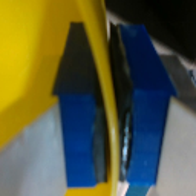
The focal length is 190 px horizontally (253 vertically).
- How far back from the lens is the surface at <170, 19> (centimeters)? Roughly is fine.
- The surface at <170, 19> sits about 70 centimeters away.
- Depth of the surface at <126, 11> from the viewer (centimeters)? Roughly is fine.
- Approximately 67 centimeters.
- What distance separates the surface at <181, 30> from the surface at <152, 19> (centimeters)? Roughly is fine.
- Looks like 12 centimeters.
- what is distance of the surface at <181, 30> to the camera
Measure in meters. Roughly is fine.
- Somewhere near 0.72 meters.
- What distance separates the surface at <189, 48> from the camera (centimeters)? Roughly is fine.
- Approximately 76 centimeters.
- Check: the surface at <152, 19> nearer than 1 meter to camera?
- Yes
